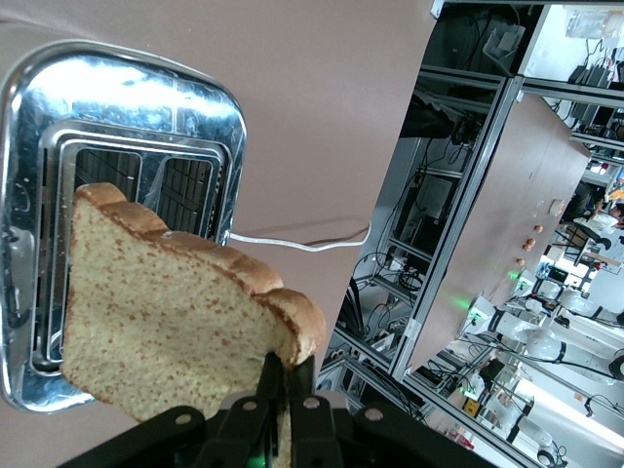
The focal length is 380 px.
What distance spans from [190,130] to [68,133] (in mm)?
70

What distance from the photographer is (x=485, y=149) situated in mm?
1245

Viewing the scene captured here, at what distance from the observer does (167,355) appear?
0.568ft

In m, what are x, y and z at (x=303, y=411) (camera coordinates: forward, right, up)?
(0.112, -0.003, -0.053)

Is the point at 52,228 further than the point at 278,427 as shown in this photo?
Yes

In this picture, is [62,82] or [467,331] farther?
[467,331]

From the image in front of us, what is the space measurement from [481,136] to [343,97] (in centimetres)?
83.6

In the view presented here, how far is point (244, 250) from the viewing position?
0.580 m

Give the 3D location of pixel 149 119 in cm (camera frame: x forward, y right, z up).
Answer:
(22.2, -9.7, 6.9)

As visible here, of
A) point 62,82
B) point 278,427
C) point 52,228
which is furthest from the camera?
point 52,228

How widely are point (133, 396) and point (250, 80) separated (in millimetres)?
396

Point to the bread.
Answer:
(175,322)

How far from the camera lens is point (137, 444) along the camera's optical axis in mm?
97

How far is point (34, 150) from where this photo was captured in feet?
0.622

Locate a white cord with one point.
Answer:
[308, 248]

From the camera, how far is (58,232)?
214 mm

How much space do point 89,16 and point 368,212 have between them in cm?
58.4

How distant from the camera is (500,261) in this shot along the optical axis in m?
2.007

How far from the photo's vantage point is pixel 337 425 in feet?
0.365
